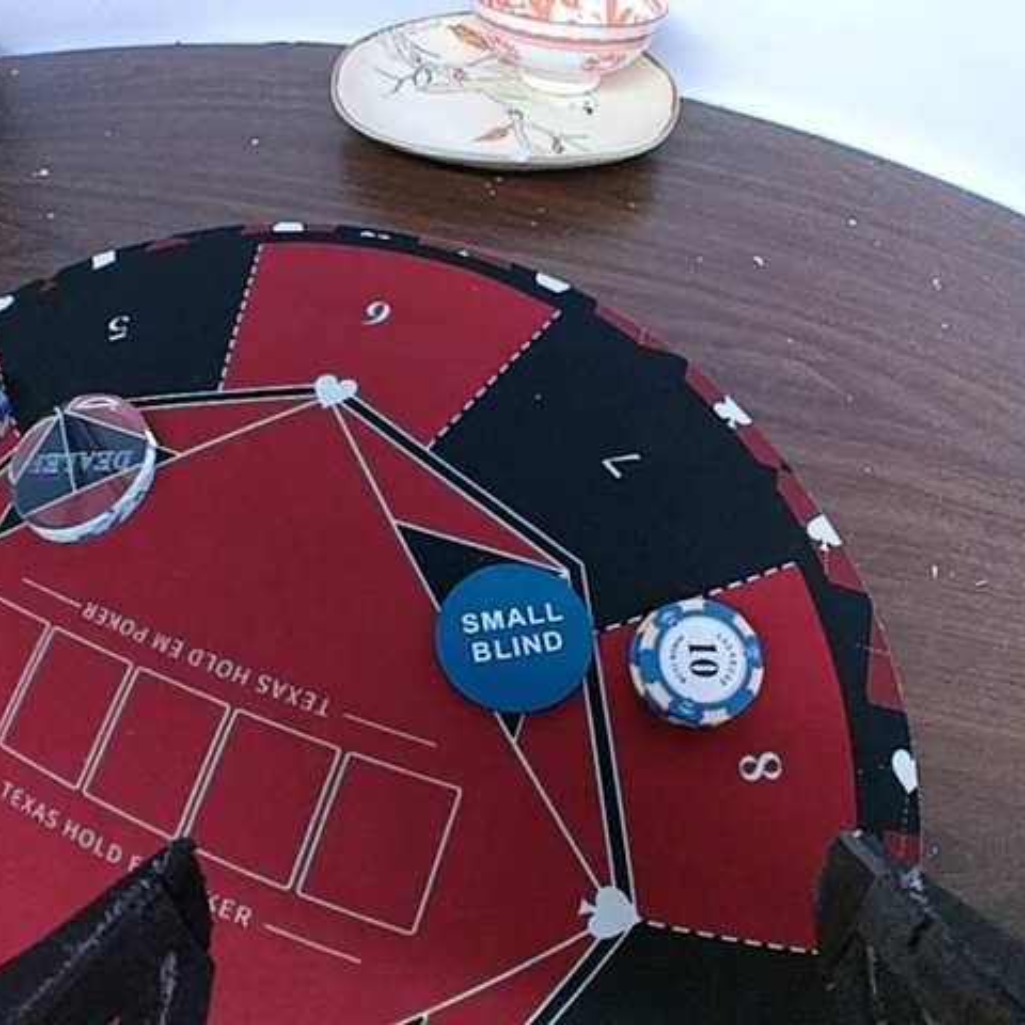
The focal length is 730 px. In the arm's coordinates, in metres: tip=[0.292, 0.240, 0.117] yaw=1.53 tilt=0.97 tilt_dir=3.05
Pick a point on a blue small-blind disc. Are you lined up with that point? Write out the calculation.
Blue small-blind disc: at (513, 628)
Going straight down, the gripper lands at: (498, 900)
Gap right in the image ≈ 0.005 m
Gap up in the image ≈ 0.081 m
Image right, in the arm's axes = (cos(yaw), sin(yaw)) = (cos(1.53), sin(1.53)) = (0.041, 0.999)
Image up, in the arm's axes = (-sin(yaw), cos(yaw)) = (-0.999, 0.041)
Move = gap right · image right + gap up · image up = 0.005 · (0.041, 0.999) + 0.081 · (-0.999, 0.041) = (-0.081, 0.008) m
Target = tip + move = (0.292, 0.240) + (-0.081, 0.008) = (0.211, 0.248) m
Length of the move = √((-0.081)² + 0.008²) = 0.081 m
Lined up (within 0.02 m)? 0.081 ≥ 0.02, so no
